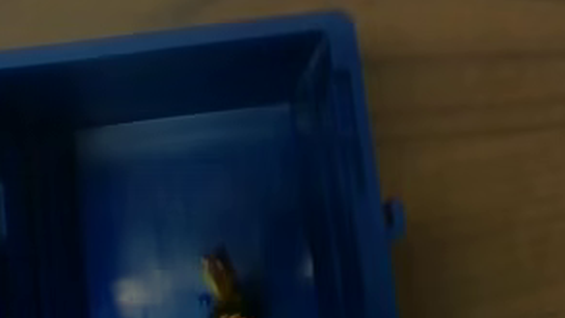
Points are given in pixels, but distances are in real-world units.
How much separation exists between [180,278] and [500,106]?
0.454 feet

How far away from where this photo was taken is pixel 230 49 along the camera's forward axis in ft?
0.526

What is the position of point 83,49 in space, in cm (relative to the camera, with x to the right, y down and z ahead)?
(-4.9, -2.7, 15.2)

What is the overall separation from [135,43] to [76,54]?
0.015 metres

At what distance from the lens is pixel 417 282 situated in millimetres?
239

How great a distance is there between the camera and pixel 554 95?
25.2 centimetres

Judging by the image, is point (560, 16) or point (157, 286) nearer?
point (157, 286)

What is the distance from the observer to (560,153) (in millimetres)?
250

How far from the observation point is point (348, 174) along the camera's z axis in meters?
0.157

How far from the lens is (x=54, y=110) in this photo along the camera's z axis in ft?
0.635

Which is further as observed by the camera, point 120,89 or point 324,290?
point 324,290

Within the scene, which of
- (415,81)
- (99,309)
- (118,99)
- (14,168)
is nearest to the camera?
(14,168)

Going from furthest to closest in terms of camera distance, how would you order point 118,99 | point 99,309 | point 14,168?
point 99,309 > point 118,99 > point 14,168

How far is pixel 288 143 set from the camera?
23.3cm

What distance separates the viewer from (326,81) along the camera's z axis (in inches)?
6.37

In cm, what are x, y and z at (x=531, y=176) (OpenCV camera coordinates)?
(9.5, 0.6, 24.7)

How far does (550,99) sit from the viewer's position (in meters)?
0.251

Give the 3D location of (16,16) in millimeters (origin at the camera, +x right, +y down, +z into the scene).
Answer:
(-101, -54, 232)

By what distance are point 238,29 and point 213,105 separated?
0.067 m

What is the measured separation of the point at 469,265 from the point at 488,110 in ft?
0.196

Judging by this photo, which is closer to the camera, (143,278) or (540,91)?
(143,278)

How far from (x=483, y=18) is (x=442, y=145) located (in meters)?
0.054

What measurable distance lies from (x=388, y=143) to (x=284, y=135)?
41 mm
